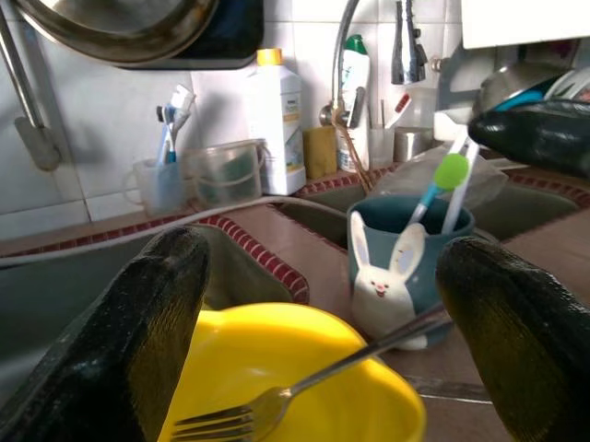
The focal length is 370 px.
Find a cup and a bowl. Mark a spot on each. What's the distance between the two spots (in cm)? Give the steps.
Cup: pixel (160, 184), depth ≈ 54.6 cm
Bowl: pixel (251, 349), depth ≈ 22.8 cm
Gap across the image ≈ 21.9 cm
Depth gap = 54.6 − 22.8 = 31.8 cm
Total distance = √(gap across the image² + depth gap²) = √(21.9² + 31.8²) = 38.6 cm
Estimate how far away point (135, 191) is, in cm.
58.9
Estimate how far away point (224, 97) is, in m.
0.624
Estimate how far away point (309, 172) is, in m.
0.714
